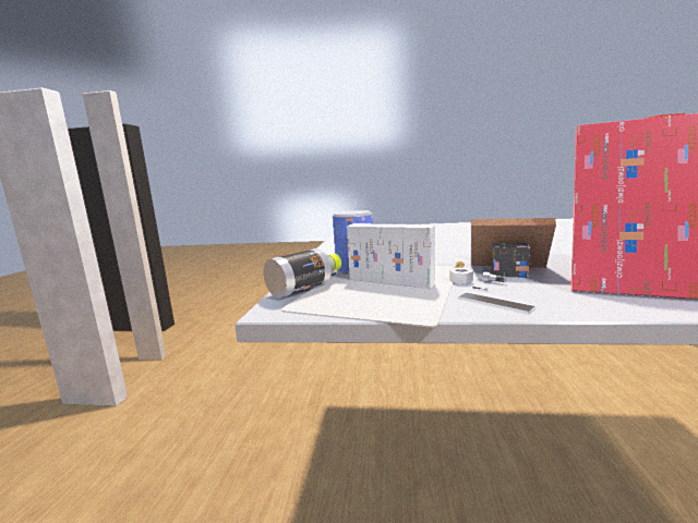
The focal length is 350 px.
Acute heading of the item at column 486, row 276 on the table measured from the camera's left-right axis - 40 deg
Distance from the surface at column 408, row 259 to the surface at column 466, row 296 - 10 centimetres
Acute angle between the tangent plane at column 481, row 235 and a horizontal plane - 56 deg
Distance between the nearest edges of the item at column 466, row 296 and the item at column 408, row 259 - 5 centimetres
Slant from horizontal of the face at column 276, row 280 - 90 deg
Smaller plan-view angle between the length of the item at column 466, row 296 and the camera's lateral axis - 46 deg
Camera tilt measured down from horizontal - 13 deg
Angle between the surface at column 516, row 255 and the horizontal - 90 deg
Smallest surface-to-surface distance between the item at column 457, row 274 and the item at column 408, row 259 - 3 centimetres
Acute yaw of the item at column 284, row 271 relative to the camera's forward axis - 45 deg
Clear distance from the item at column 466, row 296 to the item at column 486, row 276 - 7 centimetres
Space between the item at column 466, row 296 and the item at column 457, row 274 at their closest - 5 centimetres
